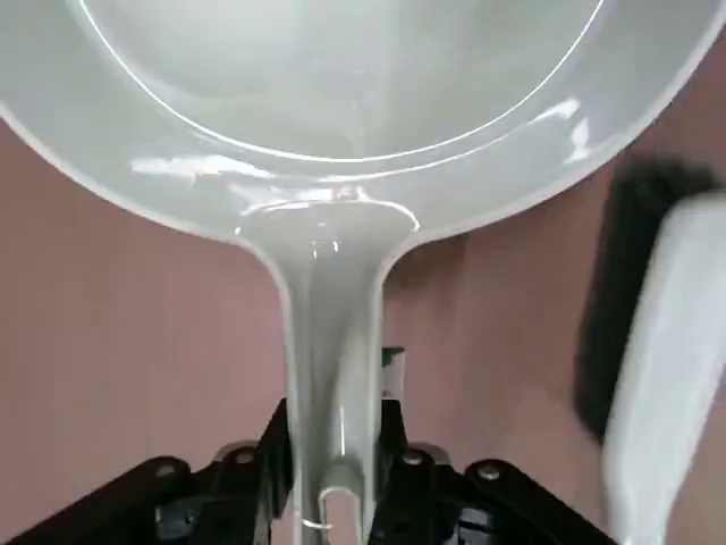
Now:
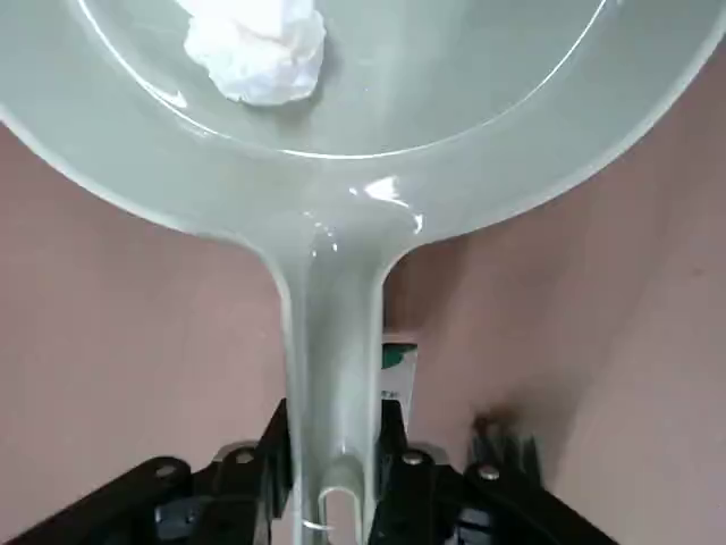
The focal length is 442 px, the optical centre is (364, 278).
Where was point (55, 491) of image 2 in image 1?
[128, 296]
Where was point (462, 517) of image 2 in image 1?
on the gripper
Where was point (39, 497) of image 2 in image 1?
[111, 306]
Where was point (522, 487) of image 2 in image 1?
on the gripper
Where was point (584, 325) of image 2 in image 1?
out of view
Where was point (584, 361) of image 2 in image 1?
out of view
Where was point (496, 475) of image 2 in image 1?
on the gripper
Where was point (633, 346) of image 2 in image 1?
out of view
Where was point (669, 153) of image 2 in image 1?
out of view
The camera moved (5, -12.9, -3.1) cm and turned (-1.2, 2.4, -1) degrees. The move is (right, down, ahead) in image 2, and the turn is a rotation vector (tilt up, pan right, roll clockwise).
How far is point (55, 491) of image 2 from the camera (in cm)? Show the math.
In image 1: (128, 296)
Lens distortion: small
Without the rotation = (128, 296) rotated by (1.2, -2.4, 1) degrees = (104, 283)
Parallax in y = 283 - 491 = -208 px
Pixels from centre = 283 - 278 = 5 px
Depth = (focal length * move down - pixels from centre * move ahead) / parallax = (442 * (-12.9) - 5 * (-3.1)) / (-208) = (-5701.8 - (-15.5)) / (-208) = -5686.3 / (-208) = 27.3 cm
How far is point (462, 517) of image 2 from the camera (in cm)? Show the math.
In image 1: it moves with the camera, so can't triangulate
Estimated depth ≈ 9.8 cm
